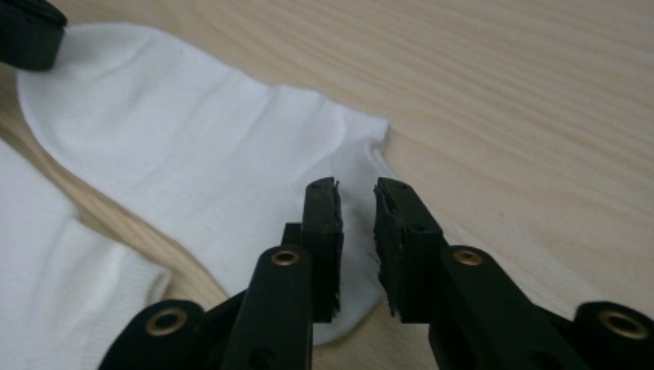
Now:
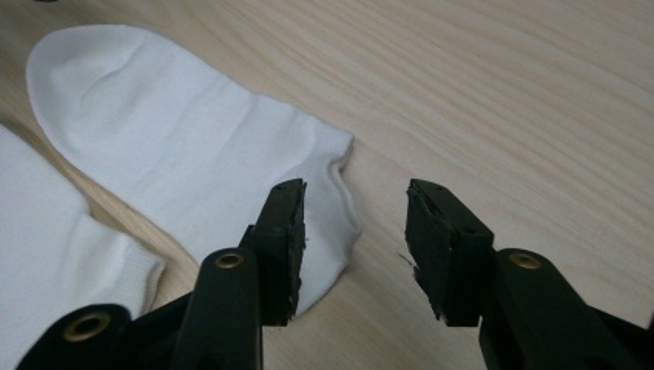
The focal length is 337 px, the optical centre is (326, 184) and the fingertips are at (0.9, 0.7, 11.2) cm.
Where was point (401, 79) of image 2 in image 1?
[432, 68]
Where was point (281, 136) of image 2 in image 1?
[307, 125]
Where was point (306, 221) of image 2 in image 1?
[344, 216]
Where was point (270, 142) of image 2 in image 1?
[295, 132]
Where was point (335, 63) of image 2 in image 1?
[359, 55]
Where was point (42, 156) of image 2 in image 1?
[26, 159]
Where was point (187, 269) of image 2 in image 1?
[197, 282]
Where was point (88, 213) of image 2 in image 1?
[77, 218]
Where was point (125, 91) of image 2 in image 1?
[128, 88]
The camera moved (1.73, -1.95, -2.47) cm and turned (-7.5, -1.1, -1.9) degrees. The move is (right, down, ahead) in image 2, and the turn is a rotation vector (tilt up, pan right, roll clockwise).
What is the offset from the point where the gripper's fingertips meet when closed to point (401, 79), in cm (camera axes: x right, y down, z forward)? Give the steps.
Same point in image 1: (432, 68)
Lens distortion: small
Corrected for the turn = (432, 68) rotated by (7.5, 1.1, 1.9) degrees = (450, 19)
Shift in y = 19 - 79 = -60 px
Pixels from centre = 19 - 184 = -165 px
Depth = (focal length * move down - pixels from centre * move ahead) / shift = (337 * (-1.95) - (-165) * (-2.47)) / (-60) = (-657.15 - 407.55) / (-60) = -1064.7 / (-60) = 17.7 cm
Right of the camera = (x - centre x) * depth / focal length = (401 - 326) * 17.7 / 337 = 3.9 cm
Down from the camera = (y - centre y) * depth / focal length = (79 - 184) * 17.7 / 337 = -5.5 cm
From the fingertips = (right, down, depth) - fingertips = (3.9, -5.5, 17.7) - (0.9, 0.7, 11.2) = (3.0, -6.2, 6.5) cm
Would the fingertips close on that exact spot? no
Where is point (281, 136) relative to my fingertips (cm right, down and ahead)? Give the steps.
Same point in image 1: (307, 125)
Lens distortion: small
Corrected for the turn = (307, 125) rotated by (7.5, 1.1, 1.9) degrees = (316, 78)
Shift in y = 78 - 136 = -58 px
Pixels from centre = 78 - 184 = -106 px
Depth = (focal length * move down - pixels from centre * move ahead) / shift = (337 * (-1.95) - (-106) * (-2.47)) / (-58) = (-657.15 - 261.82) / (-58) = -918.97 / (-58) = 15.8 cm
Right of the camera = (x - centre x) * depth / focal length = (281 - 326) * 15.8 / 337 = -2.1 cm
Down from the camera = (y - centre y) * depth / focal length = (136 - 184) * 15.8 / 337 = -2.3 cm
From the fingertips = (right, down, depth) - fingertips = (-2.1, -2.3, 15.8) - (0.9, 0.7, 11.2) = (-3.0, -3.0, 4.6) cm
Would the fingertips close on that exact spot? no
